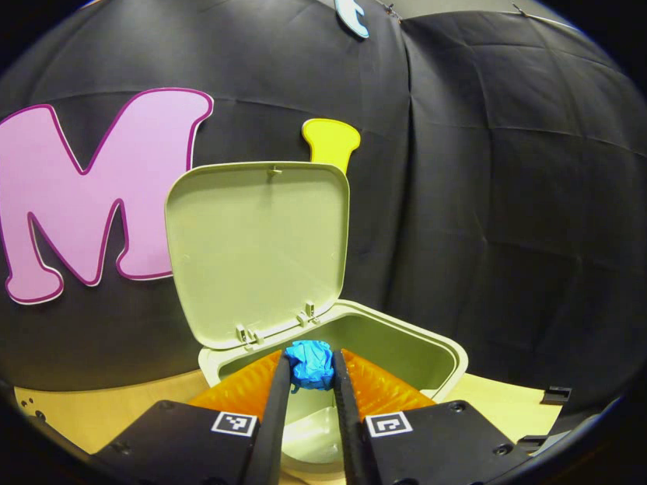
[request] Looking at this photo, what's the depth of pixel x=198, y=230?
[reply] I'd say 17.7 centimetres.
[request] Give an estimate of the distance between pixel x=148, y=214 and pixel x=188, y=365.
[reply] Around 34.0 centimetres, point to point.
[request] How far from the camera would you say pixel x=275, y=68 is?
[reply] Around 32.5 centimetres.
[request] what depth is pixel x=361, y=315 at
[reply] Roughly 29.0 centimetres from the viewpoint.
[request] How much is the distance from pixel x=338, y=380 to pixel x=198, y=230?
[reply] Close to 15.5 centimetres.
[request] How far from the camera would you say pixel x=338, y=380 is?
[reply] Roughly 10.2 centimetres from the viewpoint.
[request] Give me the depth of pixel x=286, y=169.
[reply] It's about 21.3 centimetres away.
